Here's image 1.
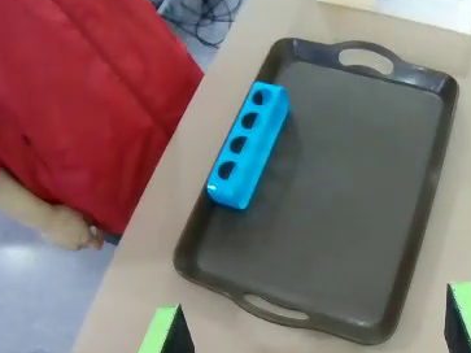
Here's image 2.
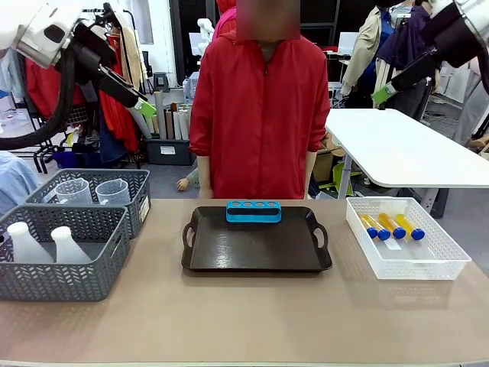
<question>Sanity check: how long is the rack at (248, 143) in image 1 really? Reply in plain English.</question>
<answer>Probably 17.6 cm.</answer>
